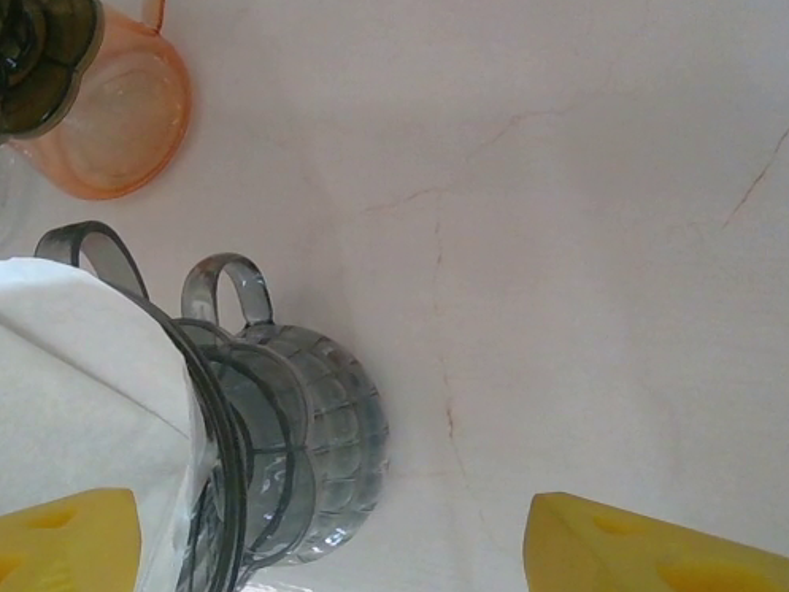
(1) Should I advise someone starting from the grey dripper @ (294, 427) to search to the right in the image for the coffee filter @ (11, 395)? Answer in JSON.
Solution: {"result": "no"}
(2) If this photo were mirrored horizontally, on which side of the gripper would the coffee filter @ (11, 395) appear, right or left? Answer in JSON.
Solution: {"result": "right"}
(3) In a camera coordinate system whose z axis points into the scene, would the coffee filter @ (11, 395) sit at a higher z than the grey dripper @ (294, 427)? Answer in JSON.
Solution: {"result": "no"}
